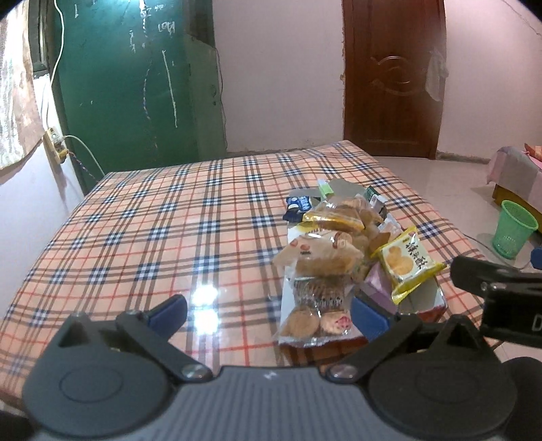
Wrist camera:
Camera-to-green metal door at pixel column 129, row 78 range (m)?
0.668 m
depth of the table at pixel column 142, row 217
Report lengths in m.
0.484 m
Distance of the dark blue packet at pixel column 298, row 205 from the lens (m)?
0.442 m
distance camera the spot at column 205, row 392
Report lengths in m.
0.050 m
